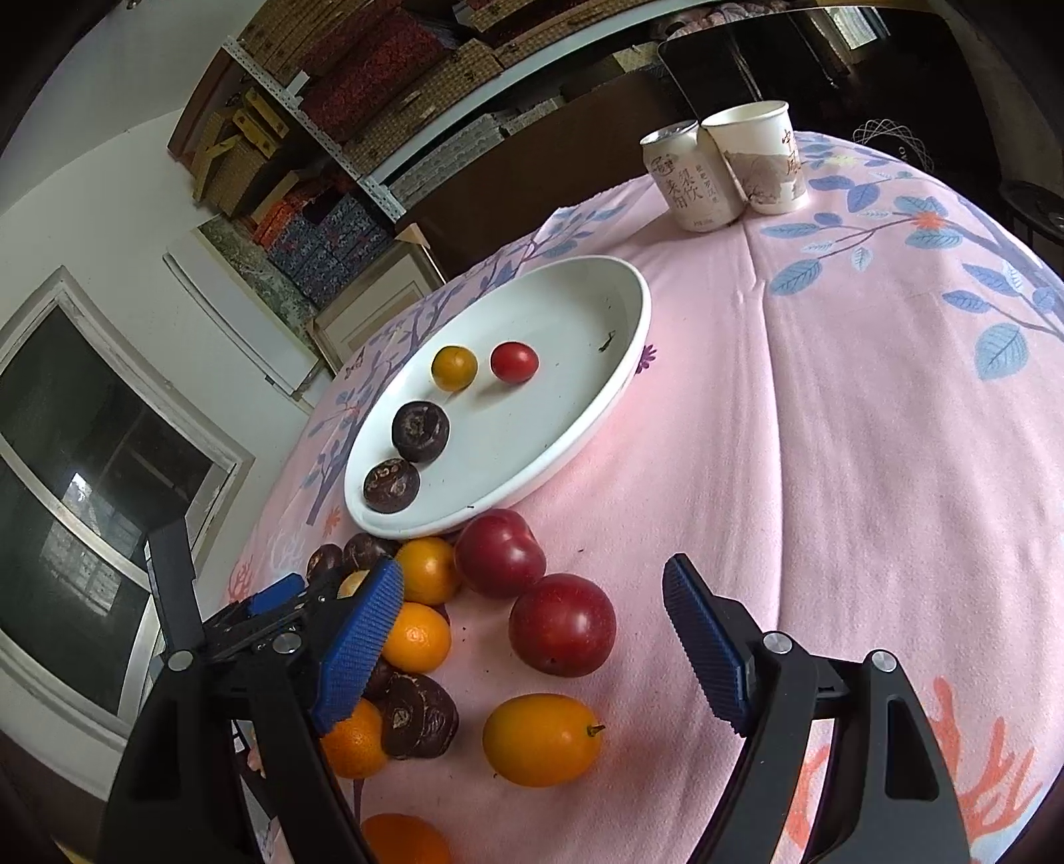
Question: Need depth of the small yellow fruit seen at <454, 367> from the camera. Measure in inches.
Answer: Somewhere near 12in.

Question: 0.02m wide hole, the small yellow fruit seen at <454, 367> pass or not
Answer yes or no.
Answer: No

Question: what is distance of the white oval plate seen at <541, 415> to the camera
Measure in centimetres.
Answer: The camera is 24cm from the white oval plate seen at <541, 415>.

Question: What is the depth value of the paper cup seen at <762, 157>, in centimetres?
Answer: Roughly 20cm.

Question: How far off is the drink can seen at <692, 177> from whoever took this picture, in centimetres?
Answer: Maybe 24cm.

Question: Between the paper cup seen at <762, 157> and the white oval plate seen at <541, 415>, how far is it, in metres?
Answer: Roughly 0.25m in a straight line.

